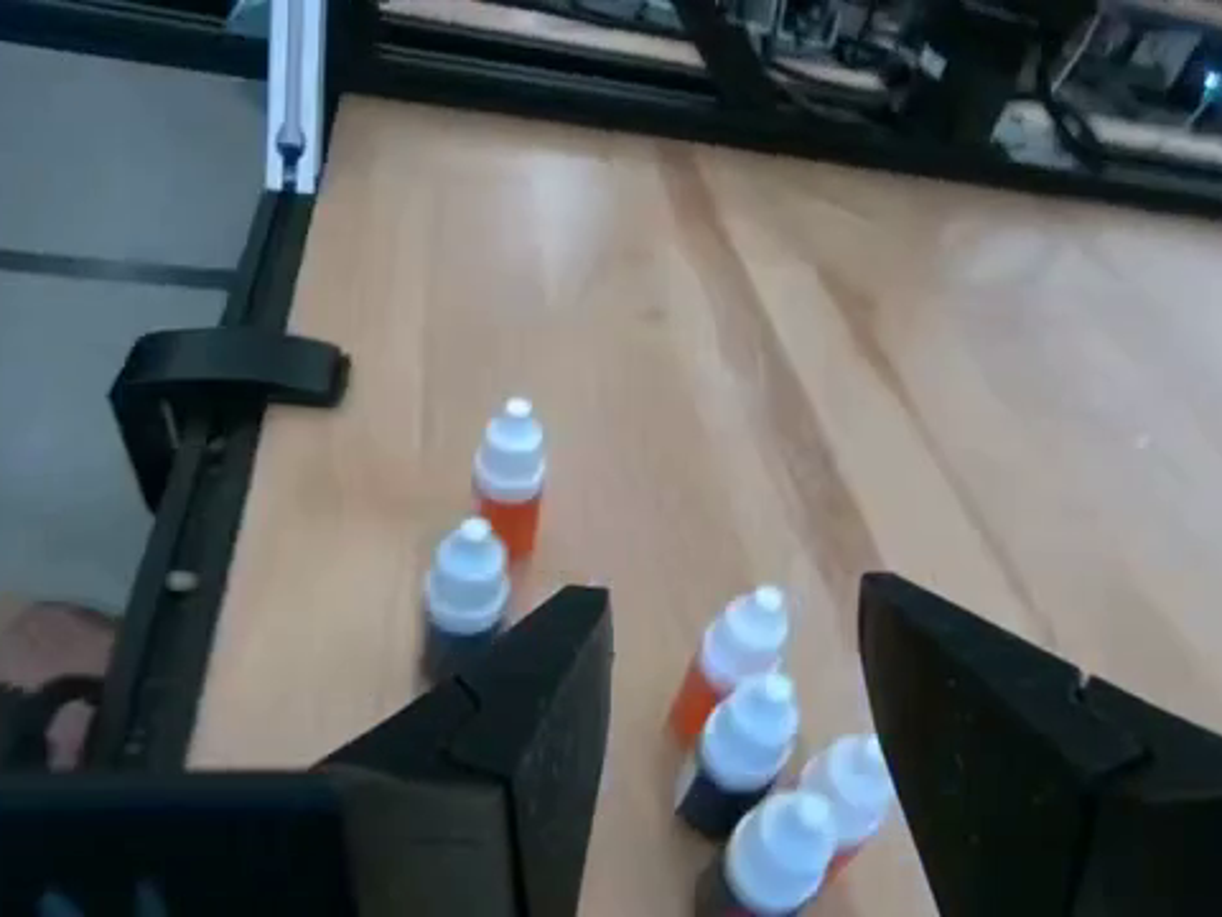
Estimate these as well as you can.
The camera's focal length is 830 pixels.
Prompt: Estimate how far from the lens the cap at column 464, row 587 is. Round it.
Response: 17 centimetres.

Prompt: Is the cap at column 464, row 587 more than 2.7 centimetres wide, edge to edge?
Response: Nope.

